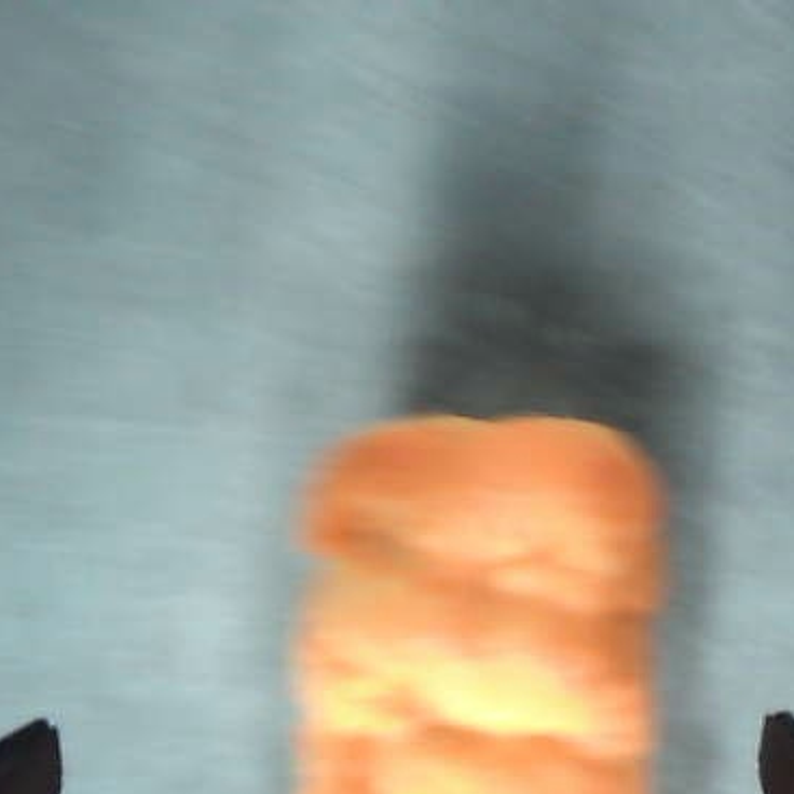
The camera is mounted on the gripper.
What is the depth gap between the gripper fingertips and the bread located at (480, 736), along the approach direction only?
0.009 metres
Measure the sideways offset of the bread located at (480, 736) from the jaws.
Right: 0.009 metres
